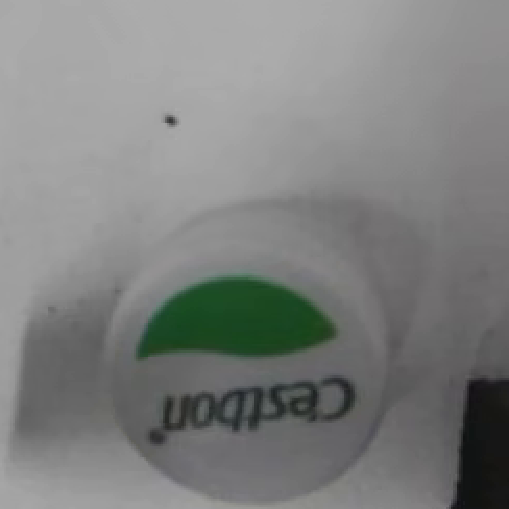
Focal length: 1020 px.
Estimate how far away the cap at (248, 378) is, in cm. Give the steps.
True size ≈ 3.3 cm
Endpoints: (248, 207), (248, 501)
Size in pixels = 501 − 207 = 294 px
Depth = focal length × true size ÷ size in pixels = 1020 × 3.3 ÷ 294 = 11.4 cm
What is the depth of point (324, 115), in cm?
10.9
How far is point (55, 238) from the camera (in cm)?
11.8
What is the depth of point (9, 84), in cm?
11.4
